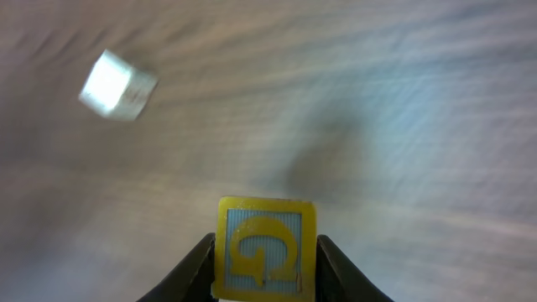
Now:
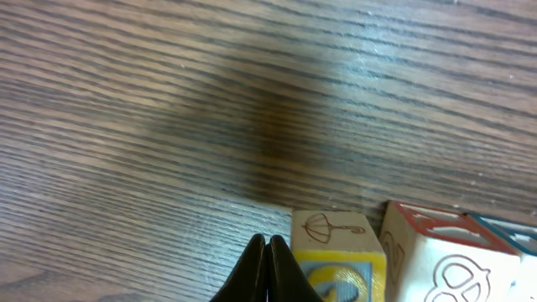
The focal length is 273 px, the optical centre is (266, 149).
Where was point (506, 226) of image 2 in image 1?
out of view
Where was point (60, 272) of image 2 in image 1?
out of view
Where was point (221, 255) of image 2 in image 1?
out of view
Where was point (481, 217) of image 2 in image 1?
out of view
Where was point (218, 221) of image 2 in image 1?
out of view
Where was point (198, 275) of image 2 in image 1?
out of view
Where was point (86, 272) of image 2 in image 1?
out of view
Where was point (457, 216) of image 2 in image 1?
out of view
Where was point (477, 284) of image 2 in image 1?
out of view
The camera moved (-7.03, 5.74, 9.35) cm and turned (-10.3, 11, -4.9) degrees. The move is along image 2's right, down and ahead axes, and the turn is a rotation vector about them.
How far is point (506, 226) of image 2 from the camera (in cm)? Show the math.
Match in image 1: out of view, so can't triangulate
Depth by eye ≈ 9.9 cm
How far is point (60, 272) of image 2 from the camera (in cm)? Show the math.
Match in image 1: out of view, so can't triangulate
Depth by eye ≈ 13.4 cm
